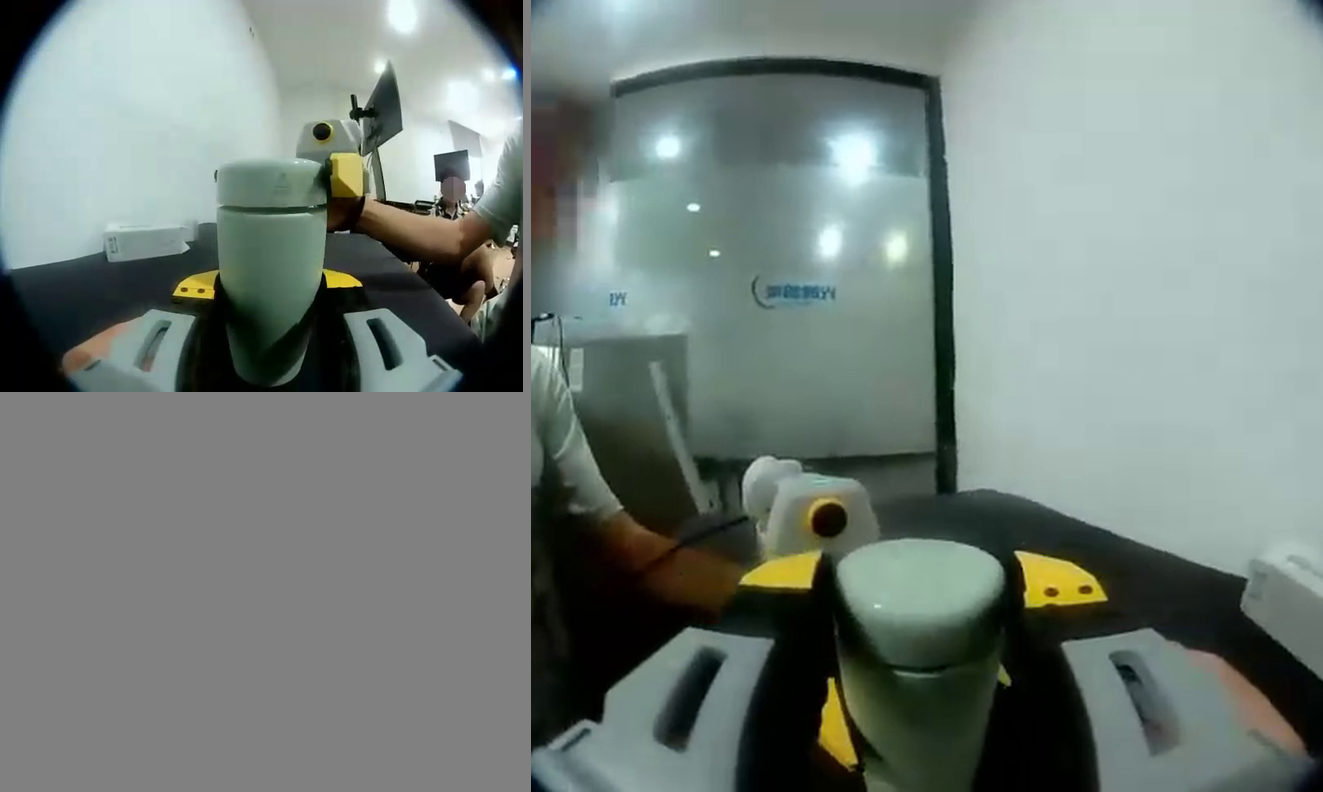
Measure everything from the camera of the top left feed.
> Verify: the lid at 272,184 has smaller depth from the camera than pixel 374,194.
yep
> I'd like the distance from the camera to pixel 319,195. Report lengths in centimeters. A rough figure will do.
about 8 centimeters
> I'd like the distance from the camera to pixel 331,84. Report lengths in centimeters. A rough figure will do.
about 202 centimeters
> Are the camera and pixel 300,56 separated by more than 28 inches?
yep
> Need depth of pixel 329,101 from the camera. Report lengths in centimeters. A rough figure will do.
about 217 centimeters
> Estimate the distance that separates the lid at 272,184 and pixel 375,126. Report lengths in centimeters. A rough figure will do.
about 92 centimeters
